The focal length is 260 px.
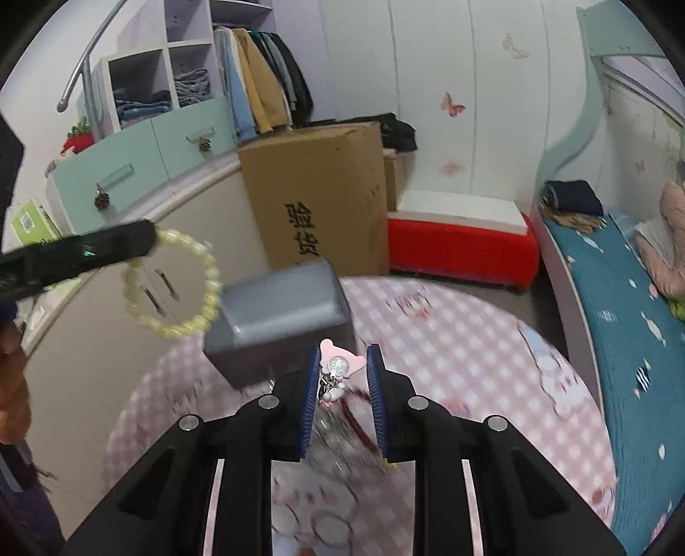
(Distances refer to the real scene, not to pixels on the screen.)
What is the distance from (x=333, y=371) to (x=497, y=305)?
1.301 metres

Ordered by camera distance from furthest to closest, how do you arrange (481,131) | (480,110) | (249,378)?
(481,131) > (480,110) > (249,378)

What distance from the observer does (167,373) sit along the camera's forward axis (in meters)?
0.275

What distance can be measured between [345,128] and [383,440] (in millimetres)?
884

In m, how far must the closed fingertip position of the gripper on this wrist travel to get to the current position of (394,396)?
0.048

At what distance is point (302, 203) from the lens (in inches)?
33.95

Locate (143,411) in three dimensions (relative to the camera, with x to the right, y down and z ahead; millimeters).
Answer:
(-250, 156, 230)

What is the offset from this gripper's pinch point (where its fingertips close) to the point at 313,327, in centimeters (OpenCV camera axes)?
(-2.7, -0.2, 9.4)

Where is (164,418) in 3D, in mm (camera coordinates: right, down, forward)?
(-208, 152, 226)

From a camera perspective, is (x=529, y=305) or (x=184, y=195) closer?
(x=184, y=195)

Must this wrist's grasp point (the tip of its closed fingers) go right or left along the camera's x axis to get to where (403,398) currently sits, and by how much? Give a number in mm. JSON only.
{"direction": "right", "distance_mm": 19}

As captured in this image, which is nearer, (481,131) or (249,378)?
(249,378)

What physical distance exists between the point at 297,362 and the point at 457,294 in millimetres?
213

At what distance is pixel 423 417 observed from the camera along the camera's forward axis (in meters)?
0.071

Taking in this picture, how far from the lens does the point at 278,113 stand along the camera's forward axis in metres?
0.925

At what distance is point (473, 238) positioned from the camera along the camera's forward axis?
3.574 ft

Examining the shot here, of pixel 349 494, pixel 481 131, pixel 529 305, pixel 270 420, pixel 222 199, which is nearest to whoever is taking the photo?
pixel 270 420

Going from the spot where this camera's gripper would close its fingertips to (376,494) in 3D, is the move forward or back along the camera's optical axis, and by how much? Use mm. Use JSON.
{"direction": "forward", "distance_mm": 34}

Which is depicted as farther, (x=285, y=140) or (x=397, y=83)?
(x=397, y=83)

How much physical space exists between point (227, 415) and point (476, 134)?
4.809ft

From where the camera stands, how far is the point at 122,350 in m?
0.535

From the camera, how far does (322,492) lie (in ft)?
0.554

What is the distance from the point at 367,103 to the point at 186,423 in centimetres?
148.8

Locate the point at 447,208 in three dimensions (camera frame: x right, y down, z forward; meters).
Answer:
(0.500, -0.375, 1.172)

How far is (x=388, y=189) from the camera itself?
44.69 inches

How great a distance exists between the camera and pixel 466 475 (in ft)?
0.448

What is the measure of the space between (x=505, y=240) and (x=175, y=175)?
1353 mm
